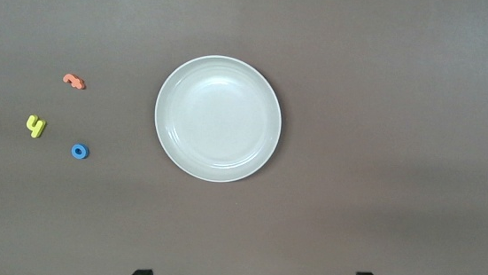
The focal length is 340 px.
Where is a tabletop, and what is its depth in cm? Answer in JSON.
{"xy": [420, 74], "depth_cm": 53.0}
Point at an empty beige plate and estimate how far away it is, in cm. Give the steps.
Pixel: (218, 118)
Edge pixels: (154, 119), (282, 119)
Size in pixels = 282 - 154 = 128 px
True size ≈ 20.2 cm
Distance from the camera = focal length · true size / size in pixels = 340 · 20.2 / 128 = 53.7 cm
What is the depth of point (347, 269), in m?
0.613
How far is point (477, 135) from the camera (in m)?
0.547
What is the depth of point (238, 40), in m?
0.529
